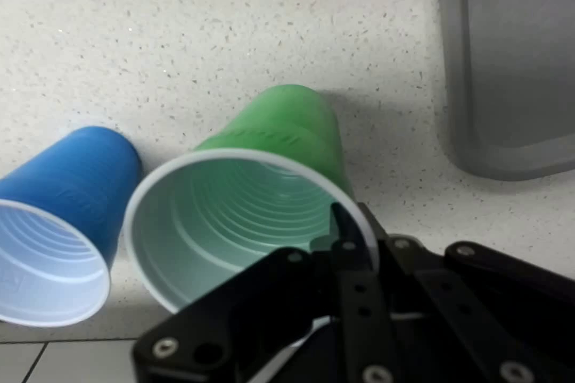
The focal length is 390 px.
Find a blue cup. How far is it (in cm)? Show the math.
Pixel: (27, 235)
Edges: (3, 320), (51, 146)
Size in the image = √((51 - 3)² + (320 - 146)²) = 180 px
Actual size ≈ 10.6 cm
Depth = focal length × actual size / size in the image = 390 × 10.6 / 180 = 23.0 cm
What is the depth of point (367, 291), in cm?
9.4
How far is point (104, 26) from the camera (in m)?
0.249
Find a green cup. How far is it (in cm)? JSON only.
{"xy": [233, 202], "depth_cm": 21.4}
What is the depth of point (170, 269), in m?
0.166
